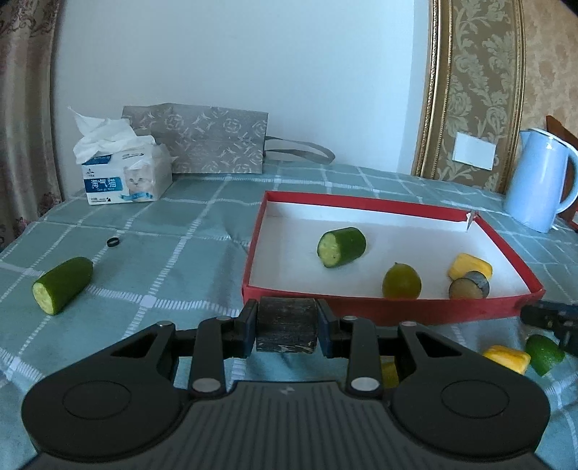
(1) How far back from the lens is the spot at pixel 442,182? Tell me briefly.
Solution: Looks like 63.6 cm.
(2) Camera-to-spot at pixel 387,270 range? Answer in a sentence.
Solution: Its depth is about 26.5 cm.
(3) is the spot at pixel 283,446 nearer to camera compared to the spot at pixel 253,166
Return a boolean.
Solution: True
(4) I'd like to know which is nearer the camera: the spot at pixel 172,407 or the spot at pixel 187,238. Answer in a sentence.
Solution: That's the spot at pixel 172,407.
(5) How far into the scene is the spot at pixel 389,409, counting from the camera? Answer in a sentence.
Solution: The spot at pixel 389,409 sits about 5.0 cm away.
